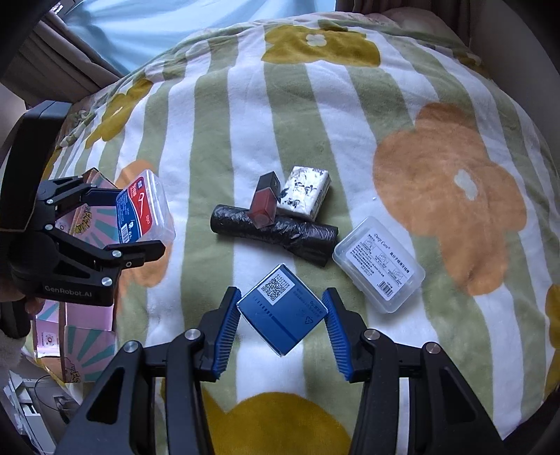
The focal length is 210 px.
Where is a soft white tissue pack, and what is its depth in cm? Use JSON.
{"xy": [306, 193], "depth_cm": 23.2}
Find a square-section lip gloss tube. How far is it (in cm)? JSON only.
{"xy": [266, 201], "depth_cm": 22.0}
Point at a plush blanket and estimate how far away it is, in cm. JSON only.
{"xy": [350, 123], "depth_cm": 26.2}
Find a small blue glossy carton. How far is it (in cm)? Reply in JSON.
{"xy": [284, 310], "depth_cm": 10.5}
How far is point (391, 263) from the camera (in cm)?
18.3
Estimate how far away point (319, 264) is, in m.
0.22
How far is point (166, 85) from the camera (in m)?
0.38
